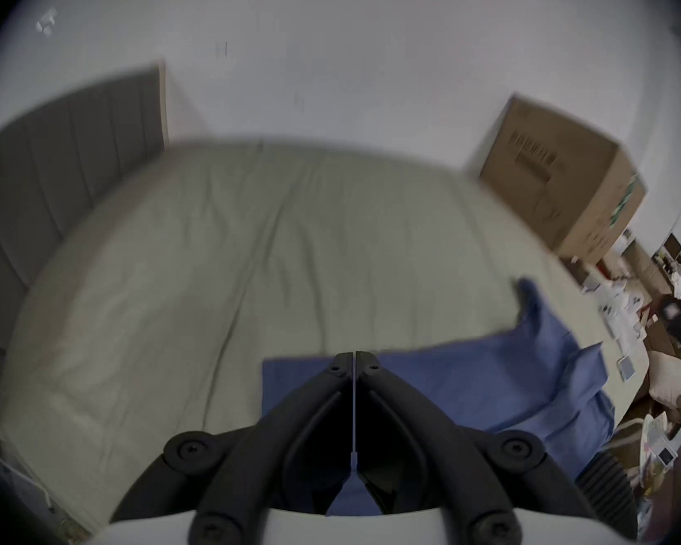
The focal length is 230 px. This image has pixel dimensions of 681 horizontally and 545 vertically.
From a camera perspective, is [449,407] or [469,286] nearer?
[449,407]

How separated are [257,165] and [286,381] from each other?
1.850 ft

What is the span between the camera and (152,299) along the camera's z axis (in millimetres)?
276

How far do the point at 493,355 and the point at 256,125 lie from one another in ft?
3.438

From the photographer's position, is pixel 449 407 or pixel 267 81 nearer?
pixel 449 407

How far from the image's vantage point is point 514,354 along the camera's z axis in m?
0.314

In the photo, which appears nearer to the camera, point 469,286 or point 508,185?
point 469,286

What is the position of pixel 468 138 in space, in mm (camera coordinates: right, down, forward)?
(594, -621, 865)

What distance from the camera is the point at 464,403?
10.11 inches

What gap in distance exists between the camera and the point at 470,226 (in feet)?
1.842

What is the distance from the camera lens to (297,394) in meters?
0.078

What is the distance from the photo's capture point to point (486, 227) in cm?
57.9

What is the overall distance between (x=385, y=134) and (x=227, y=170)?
0.664m

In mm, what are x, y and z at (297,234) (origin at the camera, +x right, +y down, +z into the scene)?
(-78, -68, 418)

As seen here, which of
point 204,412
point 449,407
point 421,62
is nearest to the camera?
point 204,412

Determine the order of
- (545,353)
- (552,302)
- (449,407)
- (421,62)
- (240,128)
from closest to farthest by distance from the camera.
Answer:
(449,407) < (545,353) < (552,302) < (421,62) < (240,128)

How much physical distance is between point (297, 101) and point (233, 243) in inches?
27.53

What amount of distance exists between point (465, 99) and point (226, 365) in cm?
118.0

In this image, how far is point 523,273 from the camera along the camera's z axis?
47.1cm

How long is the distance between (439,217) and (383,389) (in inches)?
21.95

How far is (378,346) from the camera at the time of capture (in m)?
0.301

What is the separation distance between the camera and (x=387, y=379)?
3.34 inches

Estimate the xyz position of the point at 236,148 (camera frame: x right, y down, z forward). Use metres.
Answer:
(-0.346, -0.398, 0.650)
